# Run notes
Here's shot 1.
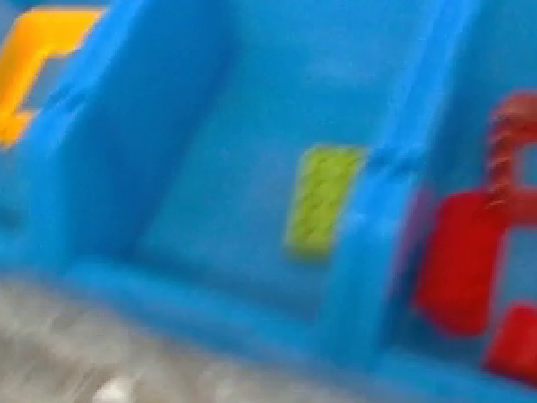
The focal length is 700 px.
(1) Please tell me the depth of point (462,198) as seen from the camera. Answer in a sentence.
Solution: By my estimate, point (462,198) is 14.6 inches from the camera.
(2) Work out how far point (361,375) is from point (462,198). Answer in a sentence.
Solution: From point (361,375) to point (462,198) it is 4.6 inches.
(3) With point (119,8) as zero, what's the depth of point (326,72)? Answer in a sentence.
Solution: Along the optical axis, point (326,72) is offset behind point (119,8) by 4.2 inches.
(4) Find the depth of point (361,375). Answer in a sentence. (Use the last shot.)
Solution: The distance from the camera to point (361,375) is 11.7 inches.
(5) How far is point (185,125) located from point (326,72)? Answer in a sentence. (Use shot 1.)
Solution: The segment joining point (185,125) and point (326,72) has a length of 3.8 inches.
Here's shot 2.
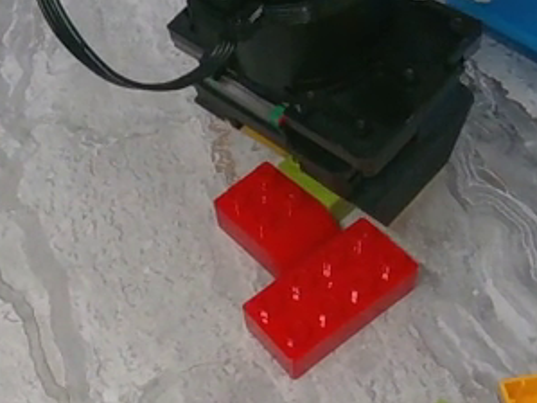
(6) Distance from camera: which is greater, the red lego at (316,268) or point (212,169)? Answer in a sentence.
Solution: Given the red lego at (316,268) and point (212,169), the farther one from the lens is point (212,169).
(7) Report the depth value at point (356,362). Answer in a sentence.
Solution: Seen from the camera, point (356,362) lies at a depth of 11.1 inches.
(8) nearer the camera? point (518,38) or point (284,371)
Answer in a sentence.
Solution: For point (518,38) versus point (284,371), closer to the camera is point (284,371).
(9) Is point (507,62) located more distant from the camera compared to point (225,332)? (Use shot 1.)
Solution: Yes
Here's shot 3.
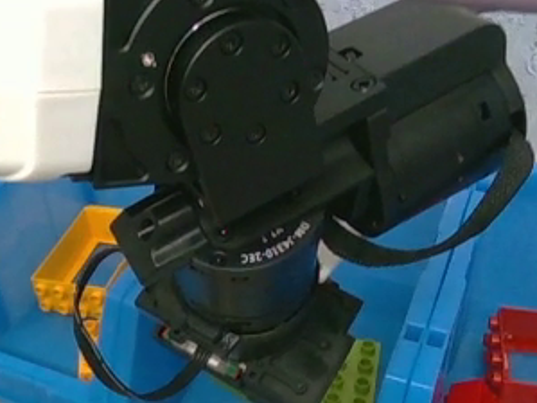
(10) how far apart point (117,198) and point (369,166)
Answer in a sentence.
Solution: A string stretched from point (117,198) to point (369,166) would measure 15.2 inches.
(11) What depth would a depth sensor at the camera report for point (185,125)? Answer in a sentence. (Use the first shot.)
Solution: Looking through the camera, point (185,125) is about 17.2 inches away.
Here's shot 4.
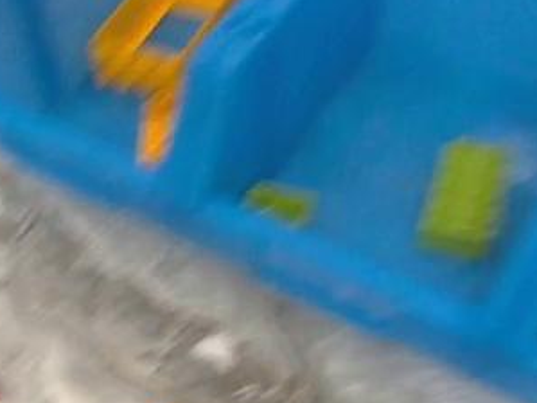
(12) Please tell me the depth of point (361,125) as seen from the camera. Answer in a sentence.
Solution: The camera sees point (361,125) at a depth of 17.5 inches.
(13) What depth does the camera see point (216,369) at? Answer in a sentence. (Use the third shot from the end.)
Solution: Point (216,369) sits 11.1 inches from the camera.
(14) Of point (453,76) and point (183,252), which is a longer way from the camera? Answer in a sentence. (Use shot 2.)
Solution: Comparing point (453,76) with point (183,252), the object at greater depth is point (183,252).
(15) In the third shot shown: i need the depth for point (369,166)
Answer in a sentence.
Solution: The estimated depth of point (369,166) from the camera is 9.3 inches.
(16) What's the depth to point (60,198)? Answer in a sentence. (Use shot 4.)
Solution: Along the camera's viewing axis, point (60,198) is 15.9 inches out.
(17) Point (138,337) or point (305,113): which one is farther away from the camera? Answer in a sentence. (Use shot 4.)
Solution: Checking point (138,337) against point (305,113), the farther from the camera turns out to be point (305,113).
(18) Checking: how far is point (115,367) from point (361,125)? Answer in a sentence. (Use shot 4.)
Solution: Between point (115,367) and point (361,125), the distance is 8.3 inches.
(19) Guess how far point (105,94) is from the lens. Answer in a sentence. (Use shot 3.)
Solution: Point (105,94) lies at roughly 6.7 inches from the camera.
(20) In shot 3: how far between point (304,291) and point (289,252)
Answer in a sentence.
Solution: A straight line from point (304,291) to point (289,252) would be 1.9 inches long.
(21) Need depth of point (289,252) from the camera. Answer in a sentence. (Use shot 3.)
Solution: The depth of point (289,252) is 9.0 inches.
